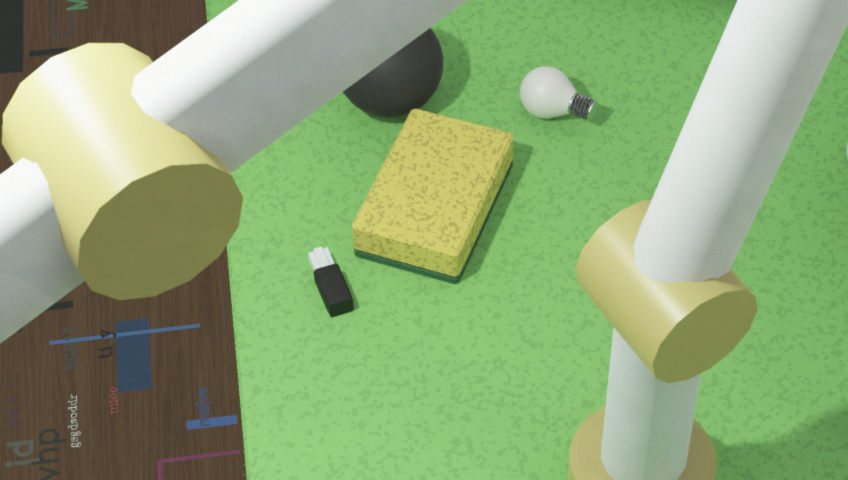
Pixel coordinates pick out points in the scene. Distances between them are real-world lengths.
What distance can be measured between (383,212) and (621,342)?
0.245 metres

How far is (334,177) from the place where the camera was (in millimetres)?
1119

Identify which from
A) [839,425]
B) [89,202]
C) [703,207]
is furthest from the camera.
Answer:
[839,425]

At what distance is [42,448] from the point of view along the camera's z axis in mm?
1788

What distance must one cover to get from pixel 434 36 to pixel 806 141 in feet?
0.772

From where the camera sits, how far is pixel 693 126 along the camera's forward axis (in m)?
0.775

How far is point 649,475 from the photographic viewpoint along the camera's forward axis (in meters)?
0.922

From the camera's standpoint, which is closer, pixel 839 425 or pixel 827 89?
pixel 839 425

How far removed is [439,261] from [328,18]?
479 mm

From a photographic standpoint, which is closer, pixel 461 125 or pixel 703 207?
pixel 703 207

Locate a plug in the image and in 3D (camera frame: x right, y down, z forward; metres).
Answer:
(330, 283), at (-0.053, 0.025, 1.051)

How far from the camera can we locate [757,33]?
0.732 metres

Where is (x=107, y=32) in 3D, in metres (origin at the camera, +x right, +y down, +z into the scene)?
(-0.367, -0.241, 2.156)

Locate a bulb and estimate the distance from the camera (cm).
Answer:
(554, 95), 112.4 cm

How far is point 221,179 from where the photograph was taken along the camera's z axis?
58.1cm

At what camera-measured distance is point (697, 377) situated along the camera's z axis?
2.875ft

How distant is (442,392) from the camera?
101.7 cm

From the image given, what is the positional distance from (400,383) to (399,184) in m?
0.124

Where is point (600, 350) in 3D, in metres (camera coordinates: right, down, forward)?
(0.098, 0.061, 1.033)
